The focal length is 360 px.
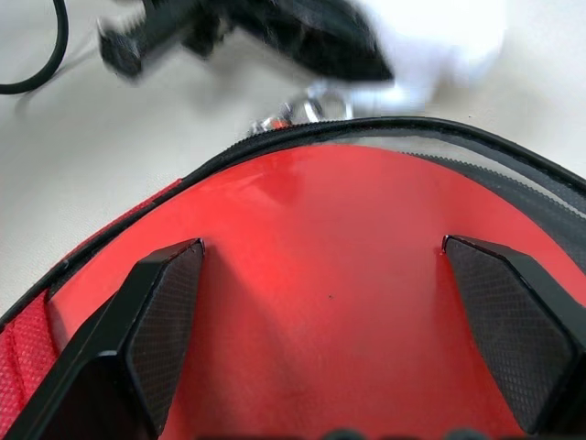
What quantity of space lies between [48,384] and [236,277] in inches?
2.05

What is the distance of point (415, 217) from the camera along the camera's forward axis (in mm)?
107

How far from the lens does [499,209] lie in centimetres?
10.7

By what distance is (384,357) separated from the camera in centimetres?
8.9

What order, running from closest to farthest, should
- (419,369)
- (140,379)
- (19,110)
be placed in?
(140,379) → (419,369) → (19,110)

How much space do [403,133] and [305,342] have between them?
0.080 m

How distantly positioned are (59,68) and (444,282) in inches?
8.60

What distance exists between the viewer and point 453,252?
0.096m

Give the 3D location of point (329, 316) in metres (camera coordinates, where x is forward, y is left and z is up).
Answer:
(0.094, -0.011, -0.025)

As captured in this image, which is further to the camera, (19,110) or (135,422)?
(19,110)

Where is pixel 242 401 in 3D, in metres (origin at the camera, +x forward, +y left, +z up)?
(0.087, 0.011, -0.044)

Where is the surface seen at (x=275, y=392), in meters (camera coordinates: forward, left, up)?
(0.087, 0.003, -0.042)

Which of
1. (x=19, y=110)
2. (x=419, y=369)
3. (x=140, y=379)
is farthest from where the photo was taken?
(x=19, y=110)

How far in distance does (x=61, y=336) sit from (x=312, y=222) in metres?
0.074

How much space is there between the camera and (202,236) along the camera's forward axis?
4.21 inches

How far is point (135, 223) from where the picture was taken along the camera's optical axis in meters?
0.109

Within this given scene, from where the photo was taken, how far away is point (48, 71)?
0.628ft

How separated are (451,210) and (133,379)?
9.3 centimetres

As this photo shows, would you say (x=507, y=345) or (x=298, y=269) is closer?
(x=507, y=345)

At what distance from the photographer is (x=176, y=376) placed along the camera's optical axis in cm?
7.6

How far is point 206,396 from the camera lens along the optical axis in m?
0.086

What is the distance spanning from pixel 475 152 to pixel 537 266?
0.069m

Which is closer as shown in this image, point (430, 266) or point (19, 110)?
point (430, 266)
